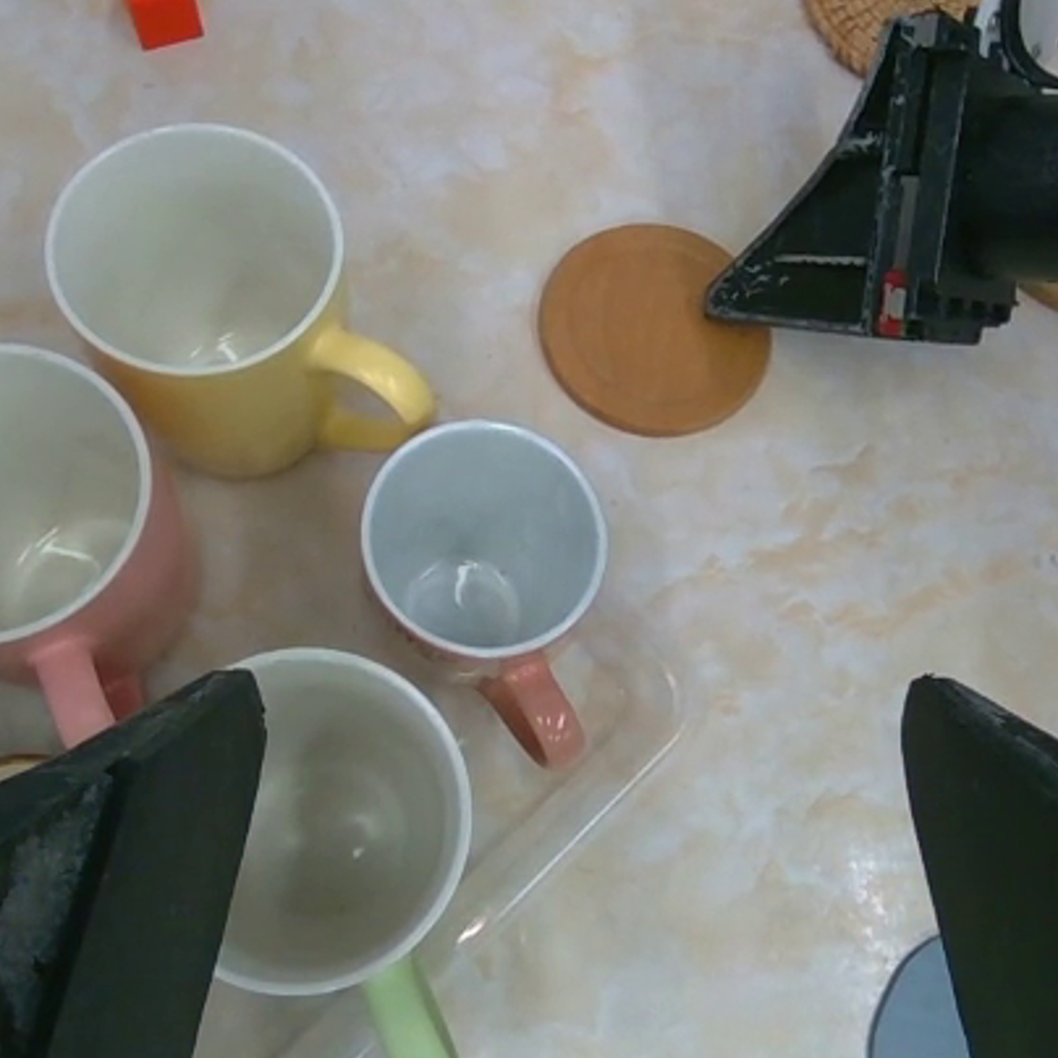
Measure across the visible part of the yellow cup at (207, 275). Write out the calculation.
Real size ≈ 11.1 cm
Edges: (135, 137), (302, 457)
Size in the image = √((302 − 135)² + (457 − 137)²) = 361 px
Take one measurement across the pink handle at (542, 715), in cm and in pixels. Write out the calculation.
Real size ≈ 3.5 cm
Edges: (504, 663), (575, 760)
Size in the image = √((575 − 504)² + (760 − 663)²) = 120 px
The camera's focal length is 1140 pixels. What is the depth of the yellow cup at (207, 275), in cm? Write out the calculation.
Depth = focal length × real size ÷ size in the image = 1140 × 11.1 ÷ 361 = 35.1 cm
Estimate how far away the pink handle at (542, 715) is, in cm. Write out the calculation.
Depth = focal length × real size ÷ size in the image = 1140 × 3.5 ÷ 120 = 33.2 cm
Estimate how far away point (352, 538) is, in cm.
40.0
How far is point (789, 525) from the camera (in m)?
0.423
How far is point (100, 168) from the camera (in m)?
0.317
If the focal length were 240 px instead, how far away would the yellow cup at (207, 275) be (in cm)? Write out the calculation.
Depth = focal length × real size ÷ size in the image = 240 × 11.1 ÷ 361 = 7.4 cm
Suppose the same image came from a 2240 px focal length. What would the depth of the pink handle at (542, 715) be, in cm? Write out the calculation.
Depth = focal length × real size ÷ size in the image = 2240 × 3.5 ÷ 120 = 65.3 cm
